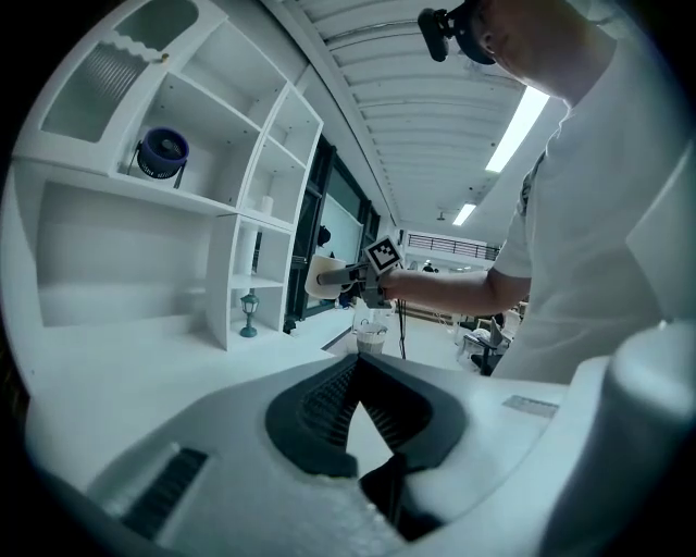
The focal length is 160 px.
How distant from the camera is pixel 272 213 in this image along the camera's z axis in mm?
773

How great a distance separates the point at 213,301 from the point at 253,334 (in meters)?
0.224

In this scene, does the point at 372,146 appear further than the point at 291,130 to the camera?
Yes

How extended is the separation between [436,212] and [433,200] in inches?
24.56

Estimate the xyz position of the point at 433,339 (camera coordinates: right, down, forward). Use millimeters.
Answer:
(1687, 1284, 3026)

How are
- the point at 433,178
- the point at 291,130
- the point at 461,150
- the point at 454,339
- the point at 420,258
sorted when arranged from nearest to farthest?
the point at 291,130, the point at 461,150, the point at 433,178, the point at 454,339, the point at 420,258

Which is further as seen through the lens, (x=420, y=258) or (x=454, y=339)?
(x=420, y=258)

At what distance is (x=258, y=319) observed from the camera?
0.809 metres

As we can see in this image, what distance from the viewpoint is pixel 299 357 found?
0.608m

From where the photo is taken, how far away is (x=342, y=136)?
1.609 metres

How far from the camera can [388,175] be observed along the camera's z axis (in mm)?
2713

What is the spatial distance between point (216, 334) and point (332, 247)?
6.676ft

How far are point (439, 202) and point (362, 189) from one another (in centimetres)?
175.1

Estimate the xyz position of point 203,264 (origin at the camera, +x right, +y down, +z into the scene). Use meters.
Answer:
(-0.667, -0.056, 0.600)

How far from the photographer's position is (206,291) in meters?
0.572

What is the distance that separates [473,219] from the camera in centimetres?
327.7

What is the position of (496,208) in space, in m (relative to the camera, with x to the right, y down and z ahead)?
(2.911, -1.379, 2.496)

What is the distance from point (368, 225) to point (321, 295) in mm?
3408

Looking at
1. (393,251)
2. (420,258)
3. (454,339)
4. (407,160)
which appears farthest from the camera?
(420,258)

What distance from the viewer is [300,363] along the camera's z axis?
1.870ft

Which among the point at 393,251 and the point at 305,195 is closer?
the point at 393,251

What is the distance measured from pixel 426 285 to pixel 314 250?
1.682 m

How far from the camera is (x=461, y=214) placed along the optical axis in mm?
2929
